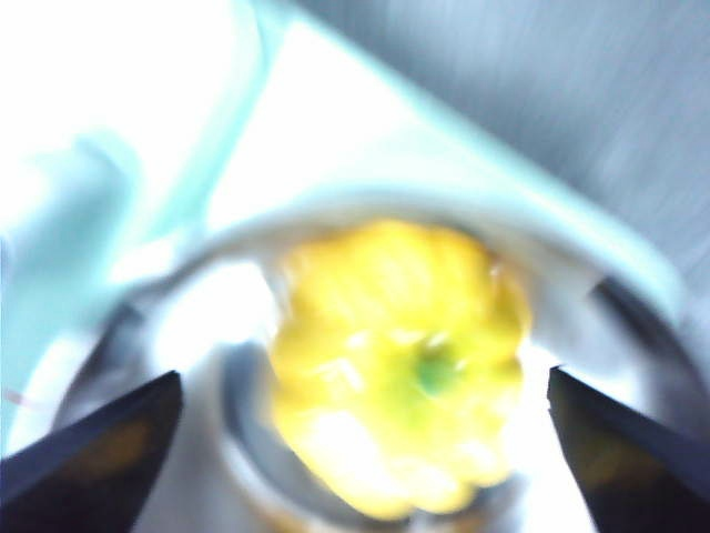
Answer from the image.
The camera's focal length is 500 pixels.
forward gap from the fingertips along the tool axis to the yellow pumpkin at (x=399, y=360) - 0.017 m
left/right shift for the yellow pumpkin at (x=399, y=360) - Right by 0.009 m
